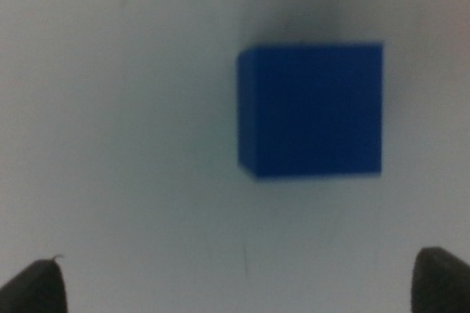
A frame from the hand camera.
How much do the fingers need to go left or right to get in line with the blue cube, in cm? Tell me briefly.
Approximately 3.0 cm to the right.
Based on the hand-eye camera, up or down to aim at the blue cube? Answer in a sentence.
Shift up, then it points at the blue cube.
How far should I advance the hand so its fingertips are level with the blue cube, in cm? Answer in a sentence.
It's 10.8 cm.
